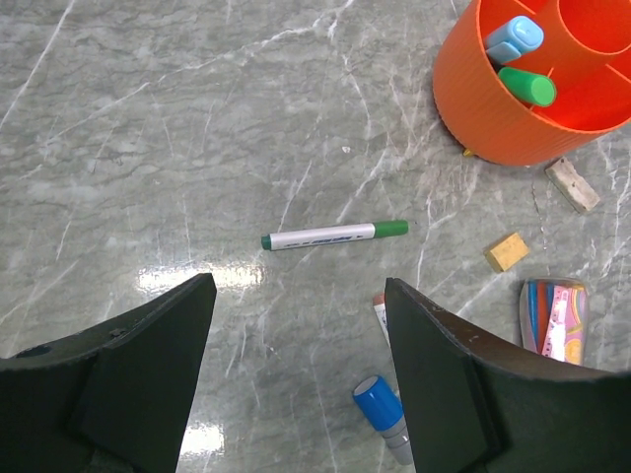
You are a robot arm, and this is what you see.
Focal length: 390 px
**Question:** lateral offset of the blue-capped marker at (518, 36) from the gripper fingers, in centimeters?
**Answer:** From here, 12.6 cm right.

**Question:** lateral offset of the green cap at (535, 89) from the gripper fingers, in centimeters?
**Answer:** From here, 14.6 cm right.

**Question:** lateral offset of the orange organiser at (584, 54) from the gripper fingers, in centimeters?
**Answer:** From here, 18.5 cm right.

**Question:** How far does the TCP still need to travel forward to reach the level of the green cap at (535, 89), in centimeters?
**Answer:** 15.1 cm ahead.

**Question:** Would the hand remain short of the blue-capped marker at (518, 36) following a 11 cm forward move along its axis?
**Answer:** Yes.

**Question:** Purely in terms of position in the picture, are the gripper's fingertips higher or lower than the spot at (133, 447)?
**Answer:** The gripper's fingertips are higher in the picture.

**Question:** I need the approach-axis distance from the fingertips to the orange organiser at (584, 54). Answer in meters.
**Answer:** About 0.180 m, forward only.

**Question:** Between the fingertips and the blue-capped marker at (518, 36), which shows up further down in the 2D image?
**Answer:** The fingertips are further down in the 2D image.

